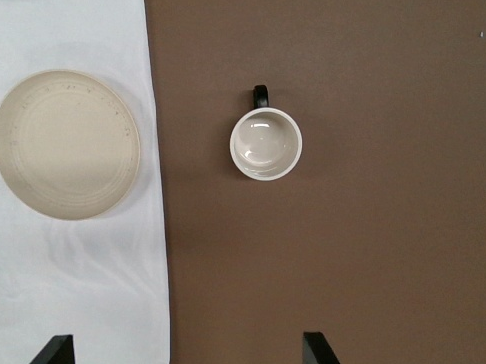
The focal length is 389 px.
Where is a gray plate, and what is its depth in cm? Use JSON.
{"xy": [66, 144], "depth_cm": 59.9}
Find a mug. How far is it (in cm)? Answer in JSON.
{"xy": [266, 144], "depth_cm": 59.3}
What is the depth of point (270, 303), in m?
0.656
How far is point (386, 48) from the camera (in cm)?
55.8
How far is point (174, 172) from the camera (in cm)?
61.2
